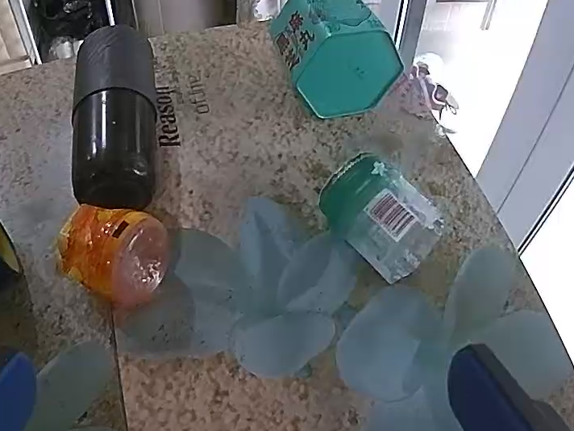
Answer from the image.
> If the box drawn around the black cylinder at pixel column 116, row 171 is expanded until it covers the green-lidded jar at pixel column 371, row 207 too, which vertical edge of the box stays where it was, the left or right one?
Left.
> A lid slides in horizontally and hides the black cylinder at pixel column 116, row 171 only after hiding the green-lidded jar. From which side of the image does it enter: right or left?
Right.
